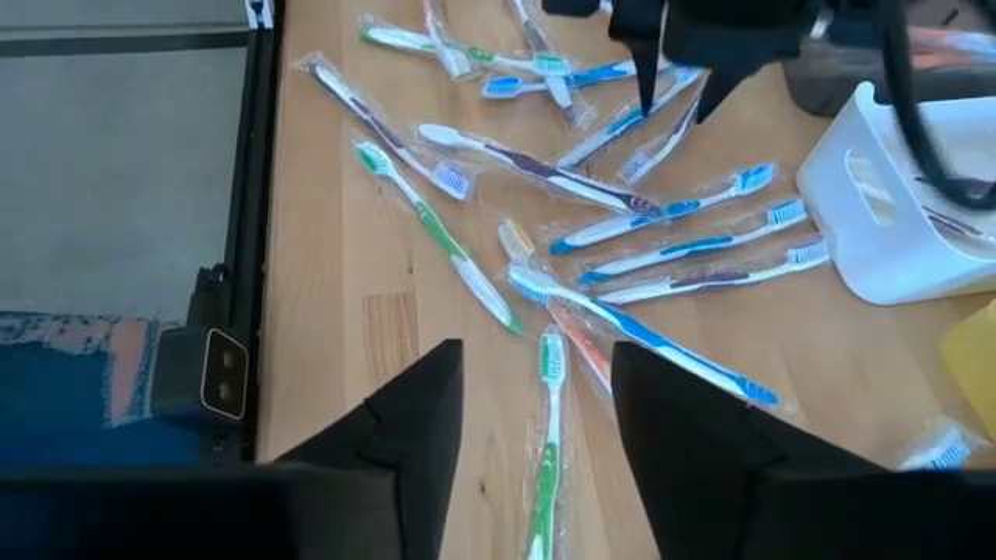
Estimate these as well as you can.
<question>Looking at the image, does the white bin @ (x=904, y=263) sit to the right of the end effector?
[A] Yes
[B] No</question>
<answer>[A]</answer>
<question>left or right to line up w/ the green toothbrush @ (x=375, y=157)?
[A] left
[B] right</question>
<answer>[A]</answer>
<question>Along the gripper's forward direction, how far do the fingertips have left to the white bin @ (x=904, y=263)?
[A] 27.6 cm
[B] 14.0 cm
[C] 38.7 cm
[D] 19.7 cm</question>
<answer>[D]</answer>
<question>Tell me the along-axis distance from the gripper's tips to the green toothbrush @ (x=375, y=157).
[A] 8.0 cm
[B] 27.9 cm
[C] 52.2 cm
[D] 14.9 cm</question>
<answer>[B]</answer>
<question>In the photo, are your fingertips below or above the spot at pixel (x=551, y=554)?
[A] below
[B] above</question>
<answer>[B]</answer>
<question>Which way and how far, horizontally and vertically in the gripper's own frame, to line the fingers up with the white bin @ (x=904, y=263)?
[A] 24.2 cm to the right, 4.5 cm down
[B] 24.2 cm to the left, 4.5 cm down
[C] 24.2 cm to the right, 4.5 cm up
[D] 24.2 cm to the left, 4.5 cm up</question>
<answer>[A]</answer>
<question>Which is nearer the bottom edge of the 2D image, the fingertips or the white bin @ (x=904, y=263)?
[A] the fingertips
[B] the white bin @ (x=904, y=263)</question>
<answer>[A]</answer>
